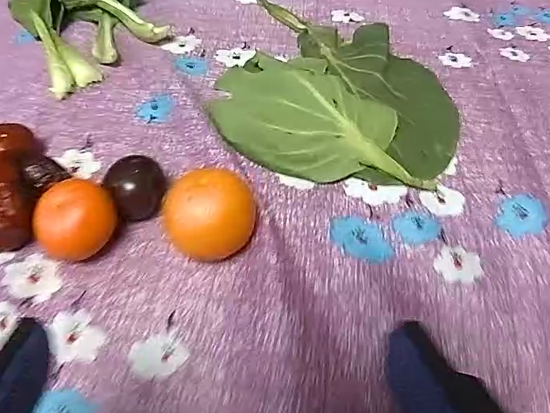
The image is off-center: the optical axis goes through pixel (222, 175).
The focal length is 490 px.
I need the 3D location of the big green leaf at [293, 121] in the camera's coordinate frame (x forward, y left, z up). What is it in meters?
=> (0.225, -0.035, 0.033)
